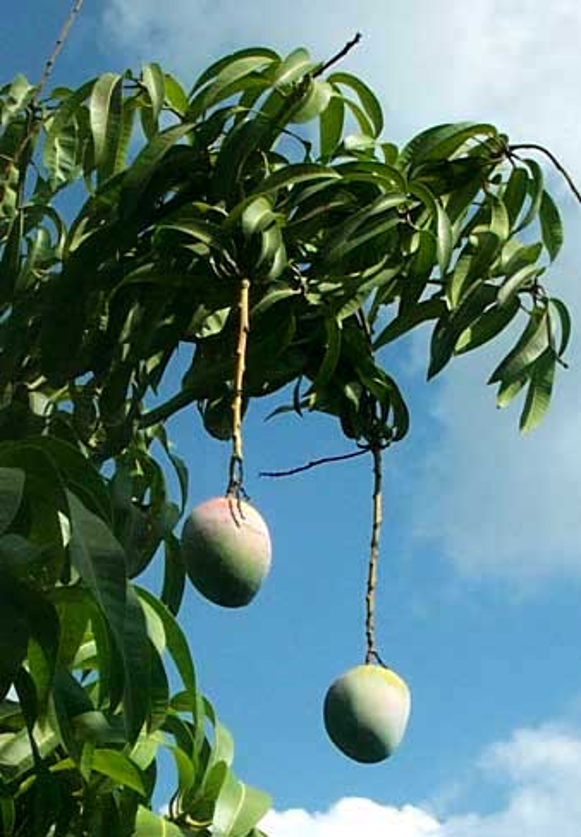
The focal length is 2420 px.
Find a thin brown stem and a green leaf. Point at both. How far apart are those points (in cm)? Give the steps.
Thin brown stem: pixel (373, 557), depth ≈ 236.0 cm
Green leaf: pixel (174, 641), depth ≈ 246.6 cm
Offset across the image ≈ 22.0 cm
Depth offset = 246.6 - 236.0 = 10.6 cm
Total distance = √(offset across the image² + depth offset²) = √(22.0² + 10.6²) = 24.4 cm
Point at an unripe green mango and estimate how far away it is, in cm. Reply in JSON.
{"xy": [226, 550], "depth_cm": 224.7}
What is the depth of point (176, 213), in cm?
254.8
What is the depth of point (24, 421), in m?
2.735
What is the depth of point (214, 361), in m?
2.604
